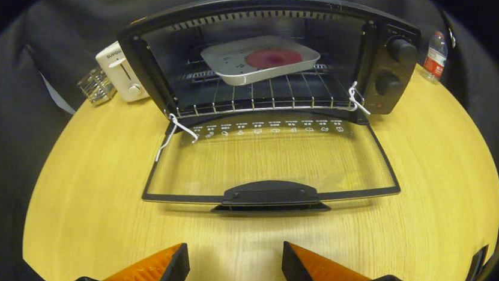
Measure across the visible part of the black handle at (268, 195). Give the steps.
Real size ≈ 8.0 cm
Endpoints: (222, 196), (318, 195)
Size in pixels = √((318 − 222)² + (196 − 195)²) = 96 px
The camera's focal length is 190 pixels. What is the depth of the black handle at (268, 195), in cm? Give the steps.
Distance = focal length × real size ÷ size in pixels = 190 × 8.0 ÷ 96 = 15.8 cm
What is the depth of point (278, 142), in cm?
23.8
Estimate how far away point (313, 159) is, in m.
0.21
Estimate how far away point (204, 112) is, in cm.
23.3
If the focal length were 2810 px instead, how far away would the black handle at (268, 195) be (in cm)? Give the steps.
Distance = focal length × real size ÷ size in pixels = 2810 × 8.0 ÷ 96 = 234.2 cm
